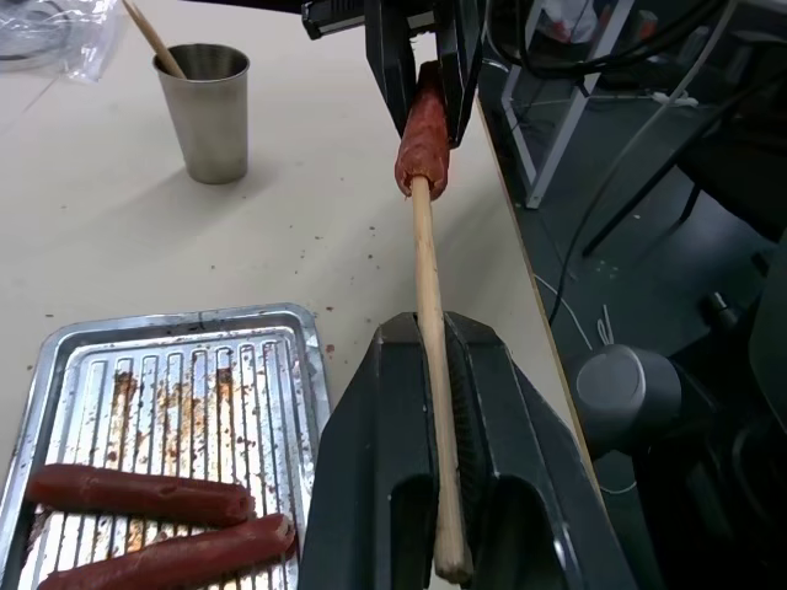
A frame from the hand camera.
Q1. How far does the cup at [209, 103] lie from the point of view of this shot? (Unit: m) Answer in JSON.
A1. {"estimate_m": 0.314}

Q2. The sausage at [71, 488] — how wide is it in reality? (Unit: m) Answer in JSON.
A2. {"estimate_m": 0.015}

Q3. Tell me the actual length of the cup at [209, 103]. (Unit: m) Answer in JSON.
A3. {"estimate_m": 0.096}

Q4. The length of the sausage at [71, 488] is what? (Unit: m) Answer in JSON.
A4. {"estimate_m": 0.093}

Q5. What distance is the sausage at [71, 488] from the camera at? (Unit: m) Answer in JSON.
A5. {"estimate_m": 0.195}

